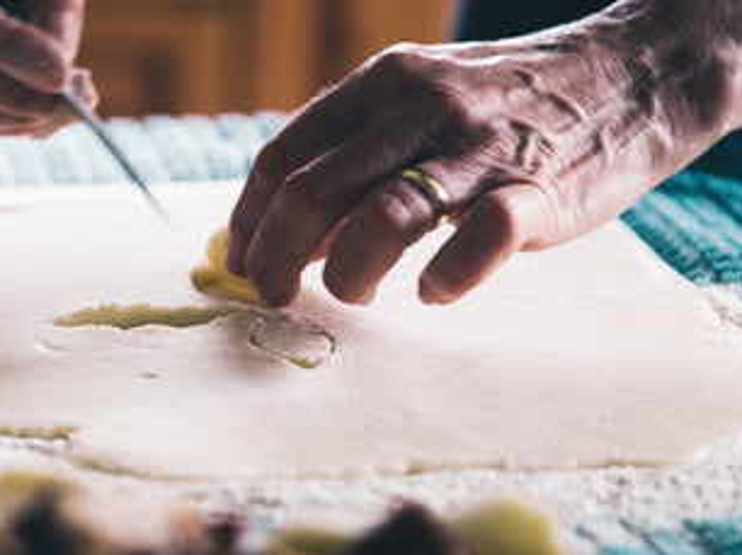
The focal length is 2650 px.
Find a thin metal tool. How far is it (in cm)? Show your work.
Pixel: (112, 146)
Edges: (69, 86), (173, 226)
Size in the image = √((173 - 69)² + (226 - 86)²) = 174 px
Physical size ≈ 7.5 cm
Depth = focal length · physical size / size in the image = 2650 · 7.5 / 174 = 114.2 cm
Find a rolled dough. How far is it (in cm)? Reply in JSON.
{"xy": [233, 367], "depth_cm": 101.8}
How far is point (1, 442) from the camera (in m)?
0.95
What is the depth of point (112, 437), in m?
0.95
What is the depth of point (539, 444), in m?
0.95
